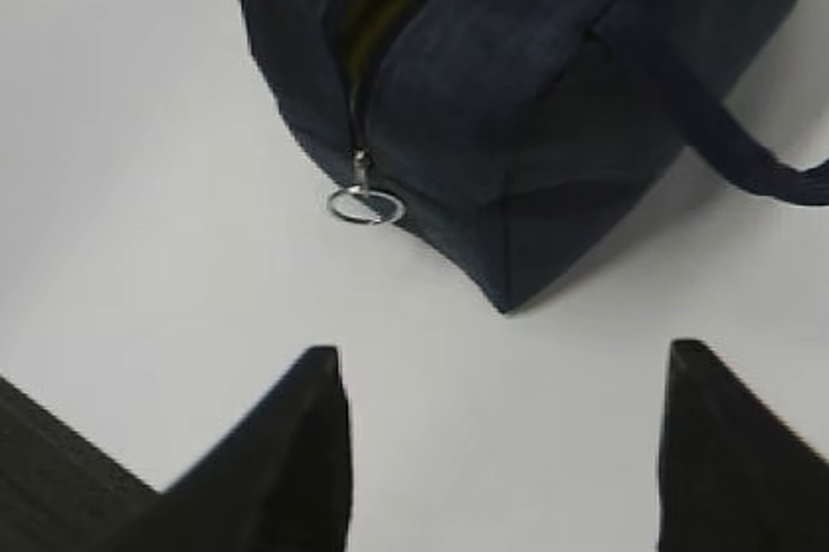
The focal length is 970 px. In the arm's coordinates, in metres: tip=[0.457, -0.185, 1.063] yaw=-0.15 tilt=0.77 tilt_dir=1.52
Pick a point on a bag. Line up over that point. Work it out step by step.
Bag: at (525, 22)
Going straight down, the gripper lands at: (555, 502)
Error right in the image ≈ 0.000 m
Error up in the image ≈ 0.121 m
Image right, in the arm's axes = (cos(yaw), sin(yaw)) = (cos(-0.15), sin(-0.15)) = (0.989, -0.149)
Image up, in the arm's axes = (-sin(yaw), cos(yaw)) = (0.149, 0.989)
Move = error right × image right + error up × image up = 0.000 × (0.989, -0.149) + 0.121 × (0.149, 0.989) = (0.018, 0.120) m
Target = tip + move = (0.457, -0.185) + (0.018, 0.120) = (0.475, -0.065) m
Length of the move = √(0.018² + 0.120²) = 0.121 m
Lined up before the move (within 0.02 m)? 0.121 ≥ 0.02, so no
